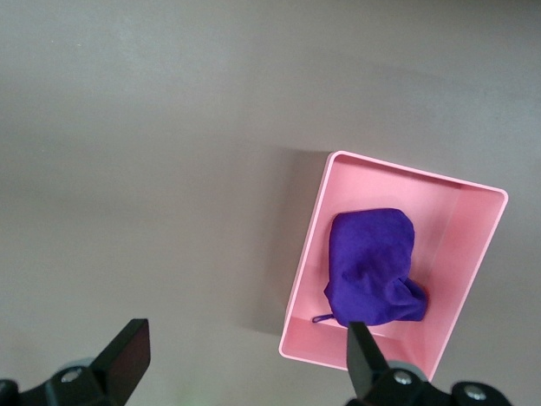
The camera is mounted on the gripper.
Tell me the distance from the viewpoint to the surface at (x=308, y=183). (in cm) 54.5
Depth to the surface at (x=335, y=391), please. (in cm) 64.2
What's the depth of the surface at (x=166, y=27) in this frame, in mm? 498
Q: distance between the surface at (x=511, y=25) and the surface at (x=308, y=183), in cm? 36.7
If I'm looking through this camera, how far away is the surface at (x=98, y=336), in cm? 63.8
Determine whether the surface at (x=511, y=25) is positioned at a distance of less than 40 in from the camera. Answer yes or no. yes
